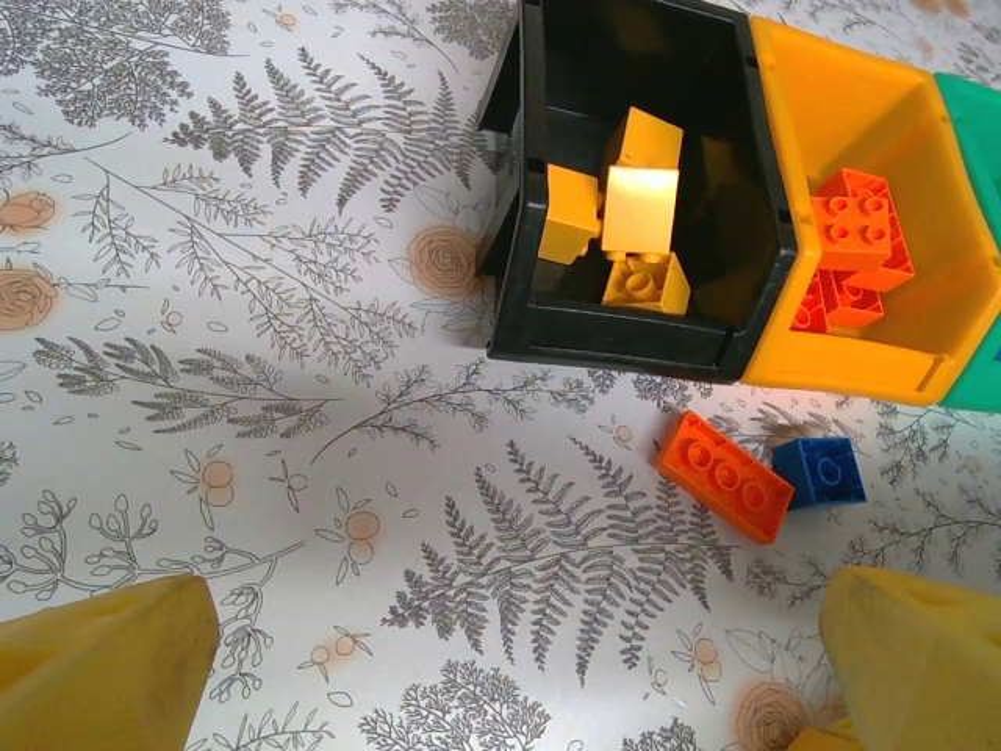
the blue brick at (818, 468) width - 3.7 centimeters
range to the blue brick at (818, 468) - 28.5 centimeters
